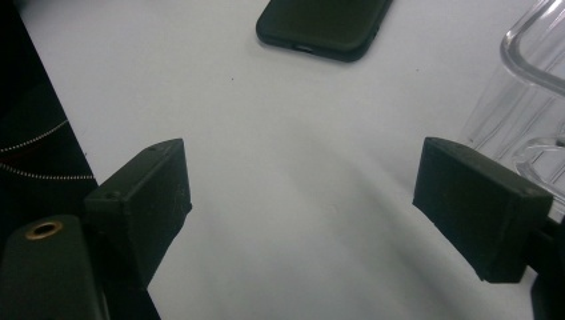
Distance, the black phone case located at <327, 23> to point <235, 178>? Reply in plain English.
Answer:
I'd say 108 mm.
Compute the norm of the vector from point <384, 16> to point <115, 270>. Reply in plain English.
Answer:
About 187 mm apart.
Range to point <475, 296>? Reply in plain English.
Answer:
Its depth is about 112 mm.
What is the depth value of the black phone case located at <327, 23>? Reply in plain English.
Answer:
The camera is 175 mm from the black phone case located at <327, 23>.
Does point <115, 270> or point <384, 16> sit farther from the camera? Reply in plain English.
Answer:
Point <384, 16> sits farther back.
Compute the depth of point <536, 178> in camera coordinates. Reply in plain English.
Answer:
120 mm, roughly.
